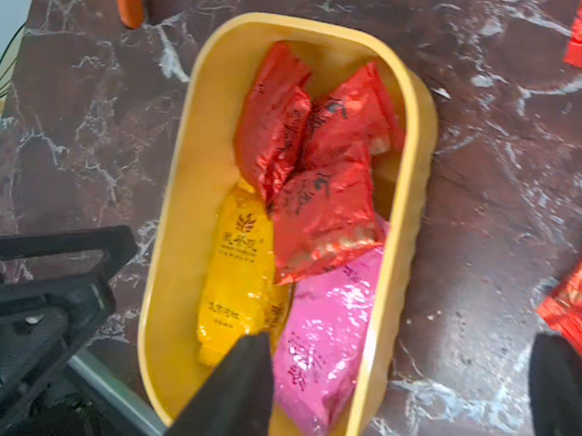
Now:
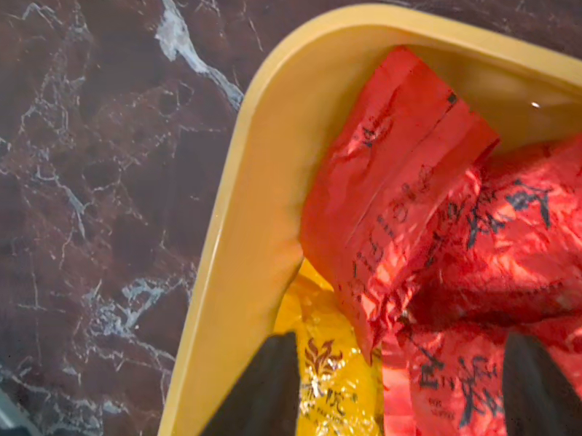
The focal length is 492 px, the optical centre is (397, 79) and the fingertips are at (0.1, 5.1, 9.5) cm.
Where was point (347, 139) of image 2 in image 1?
[252, 92]
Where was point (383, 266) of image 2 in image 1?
[262, 147]
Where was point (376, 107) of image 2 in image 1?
[265, 72]
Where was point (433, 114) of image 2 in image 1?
[289, 68]
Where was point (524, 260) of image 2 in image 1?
[334, 137]
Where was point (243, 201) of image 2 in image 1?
[192, 134]
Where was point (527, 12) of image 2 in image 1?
[352, 19]
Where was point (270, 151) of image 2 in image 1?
[210, 105]
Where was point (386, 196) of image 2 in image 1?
[263, 112]
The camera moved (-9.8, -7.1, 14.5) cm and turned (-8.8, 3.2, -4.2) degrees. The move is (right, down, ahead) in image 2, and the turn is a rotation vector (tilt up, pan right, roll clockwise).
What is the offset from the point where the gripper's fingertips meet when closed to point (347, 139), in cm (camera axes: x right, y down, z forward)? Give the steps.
In image 1: (252, 92)
Lens distortion: small
Without the rotation = (252, 92) rotated by (8.8, -3.2, 4.2) degrees = (222, 4)
Parallax in y = 4 - 139 = -135 px
Pixels from centre = 4 - 79 = -75 px
Depth = (focal length * move down - pixels from centre * move ahead) / parallax = (492 * (-7.1) - (-75) * 14.5) / (-135) = (-3493.2 - (-1087.5)) / (-135) = -2405.7 / (-135) = 17.8 cm
Right of the camera ~ -1.8 cm
Down from the camera ~ 2.0 cm
From the fingertips = (right, down, depth) - fingertips = (-1.8, 2.0, 17.8) - (0.1, 5.1, 9.5) = (-1.9, -3.1, 8.3) cm
Would the fingertips close on that exact spot? no
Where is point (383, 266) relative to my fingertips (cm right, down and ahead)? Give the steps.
In image 1: (262, 147)
Lens distortion: small
Without the rotation = (262, 147) rotated by (8.8, -3.2, 4.2) degrees = (231, 60)
Parallax in y = 60 - 266 = -206 px
Pixels from centre = 60 - 79 = -19 px
Depth = (focal length * move down - pixels from centre * move ahead) / parallax = (492 * (-7.1) - (-19) * 14.5) / (-206) = (-3493.2 - (-275.5)) / (-206) = -3217.7 / (-206) = 15.6 cm
Right of the camera ~ -0.5 cm
Down from the camera ~ 5.5 cm
From the fingertips = (right, down, depth) - fingertips = (-0.5, 5.5, 15.6) - (0.1, 5.1, 9.5) = (-0.6, 0.4, 6.1) cm
Would the fingertips close on that exact spot? no
